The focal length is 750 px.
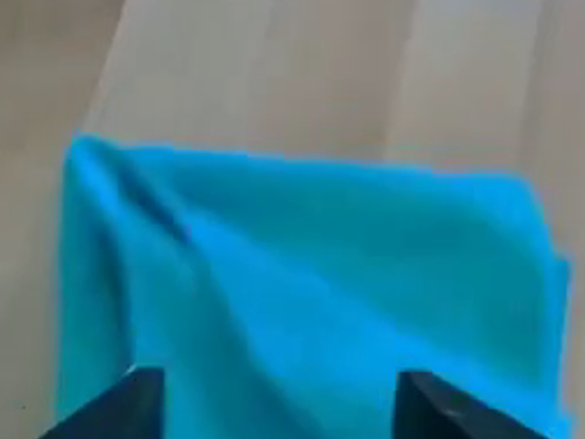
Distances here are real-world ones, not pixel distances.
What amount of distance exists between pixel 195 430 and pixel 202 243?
52 mm

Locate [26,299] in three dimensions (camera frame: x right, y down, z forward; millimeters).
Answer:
(-76, 23, 207)

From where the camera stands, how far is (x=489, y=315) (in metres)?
0.24

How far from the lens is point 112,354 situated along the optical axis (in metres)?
0.21

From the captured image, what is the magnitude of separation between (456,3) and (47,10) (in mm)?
141

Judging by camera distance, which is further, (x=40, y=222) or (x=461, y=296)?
(x=461, y=296)

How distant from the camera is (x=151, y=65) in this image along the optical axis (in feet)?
0.78

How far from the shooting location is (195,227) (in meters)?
0.21

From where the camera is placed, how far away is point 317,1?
0.26m

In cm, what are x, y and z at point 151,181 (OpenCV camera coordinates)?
(-4.1, -1.1, 21.4)

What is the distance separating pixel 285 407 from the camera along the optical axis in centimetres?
19.9

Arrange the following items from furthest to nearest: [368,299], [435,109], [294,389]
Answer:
[435,109] → [368,299] → [294,389]

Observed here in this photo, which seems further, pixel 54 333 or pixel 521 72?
pixel 521 72

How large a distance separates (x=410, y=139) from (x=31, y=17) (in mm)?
128

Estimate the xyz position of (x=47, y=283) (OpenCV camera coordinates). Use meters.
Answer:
(-0.071, 0.018, 0.210)

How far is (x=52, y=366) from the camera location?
0.668ft

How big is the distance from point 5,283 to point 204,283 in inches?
2.26

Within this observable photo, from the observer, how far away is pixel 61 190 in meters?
0.22

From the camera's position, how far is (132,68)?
0.774ft

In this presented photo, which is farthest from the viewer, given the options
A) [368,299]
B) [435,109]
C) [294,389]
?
[435,109]

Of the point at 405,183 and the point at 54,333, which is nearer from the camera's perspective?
the point at 54,333

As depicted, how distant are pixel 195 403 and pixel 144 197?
0.197 ft

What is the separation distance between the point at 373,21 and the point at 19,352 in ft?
0.52
